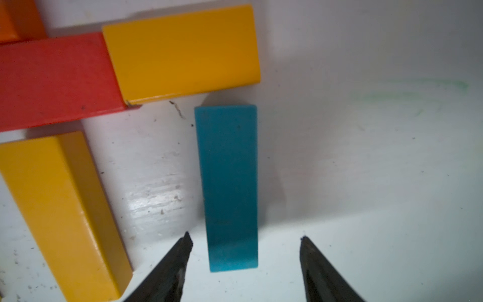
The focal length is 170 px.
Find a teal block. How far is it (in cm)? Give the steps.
Location: (227, 182)
Edge pixels: (202, 189), (257, 186)
Span in pixels = √((257 - 202)² + (189 - 186)²) = 55 px
Real span ≈ 2.8 cm
Depth = focal length × real span / span in pixels = 170 × 2.8 / 55 = 8.7 cm
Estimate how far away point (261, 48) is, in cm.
8.6
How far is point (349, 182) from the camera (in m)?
0.112
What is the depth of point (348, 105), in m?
0.099
